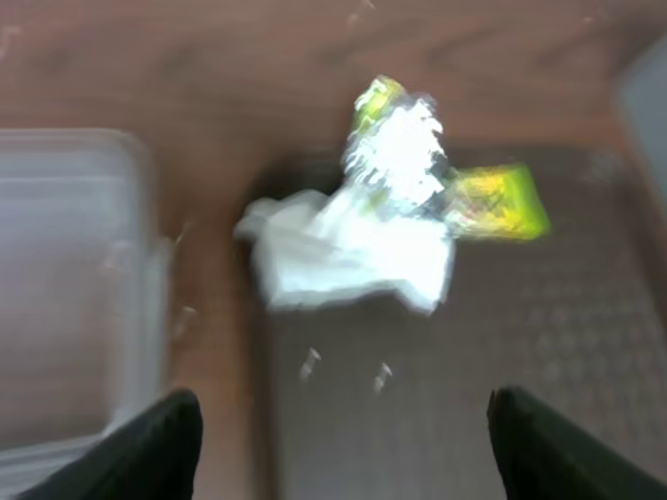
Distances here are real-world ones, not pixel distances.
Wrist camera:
**What's the as-the-crow-flies distance from the point at column 432, row 227 to the point at column 393, row 156? A rough figure will do. Reply in plain English.**
Around 5 centimetres, point to point.

**Range to the point at column 393, row 156? A rough figure will do. Reply in plain English.**
Approximately 30 centimetres.

**Looking at this photo, what's the depth of the point at column 38, row 195? A rough figure will do. Reply in plain English.**
Roughly 28 centimetres from the viewpoint.

**Tell which is farther away: the point at column 61, row 461 or the point at column 432, row 227. Reply in plain English.**
That would be the point at column 432, row 227.

**How far is the point at column 38, row 195 to the point at column 425, row 417? A rough figure will do. Reply in plain English.**
roughly 27 centimetres

**How far is the point at column 325, row 100 from me, looking through this camera? A rough figure will do. Reply in plain English.**
34 centimetres.

**Find the distance between the point at column 550, row 288 and the camera. A rough figure will do. Reply in plain English.**
Approximately 31 centimetres.

**Estimate the distance from the camera to the point at column 425, row 417. A rough figure will do. Reply in plain English.**
Depth: 27 centimetres.

